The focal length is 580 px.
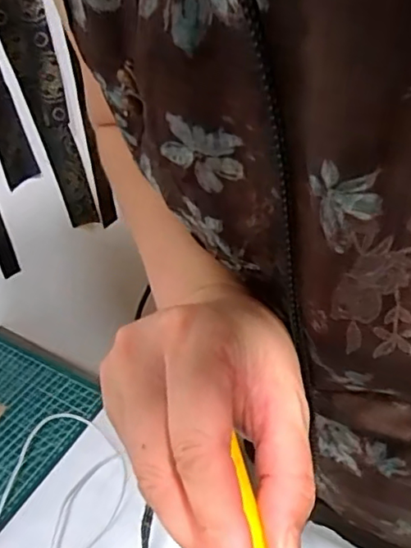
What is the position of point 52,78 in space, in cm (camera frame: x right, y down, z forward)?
(-19.9, -25.4, 73.6)

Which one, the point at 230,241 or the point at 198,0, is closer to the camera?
the point at 198,0

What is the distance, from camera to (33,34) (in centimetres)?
70.0

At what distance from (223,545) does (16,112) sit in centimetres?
66.7

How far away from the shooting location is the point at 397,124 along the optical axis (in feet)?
0.562

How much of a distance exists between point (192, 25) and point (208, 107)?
2.9 cm

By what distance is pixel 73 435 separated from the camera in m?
0.662

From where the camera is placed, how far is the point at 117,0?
0.746ft

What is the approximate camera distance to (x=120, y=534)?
573 millimetres

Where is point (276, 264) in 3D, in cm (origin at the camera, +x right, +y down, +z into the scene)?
(2.9, -0.4, 24.1)

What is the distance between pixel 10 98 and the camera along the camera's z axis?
27.97 inches

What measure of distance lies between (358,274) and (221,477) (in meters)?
0.081

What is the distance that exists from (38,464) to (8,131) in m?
0.412

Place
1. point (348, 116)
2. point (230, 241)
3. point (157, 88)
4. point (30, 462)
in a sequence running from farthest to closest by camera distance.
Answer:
point (30, 462), point (230, 241), point (157, 88), point (348, 116)

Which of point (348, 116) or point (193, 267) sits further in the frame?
point (193, 267)

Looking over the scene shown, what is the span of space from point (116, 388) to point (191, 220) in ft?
0.286

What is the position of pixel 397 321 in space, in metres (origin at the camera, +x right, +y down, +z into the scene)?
(0.069, 0.017, 0.211)

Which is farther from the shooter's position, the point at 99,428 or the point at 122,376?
the point at 99,428

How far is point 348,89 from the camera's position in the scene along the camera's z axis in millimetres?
170

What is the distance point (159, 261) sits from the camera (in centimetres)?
32.0

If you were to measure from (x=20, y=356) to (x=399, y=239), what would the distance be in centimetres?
66.2

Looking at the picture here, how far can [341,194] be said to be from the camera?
184mm

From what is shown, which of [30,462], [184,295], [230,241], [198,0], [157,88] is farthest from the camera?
[30,462]
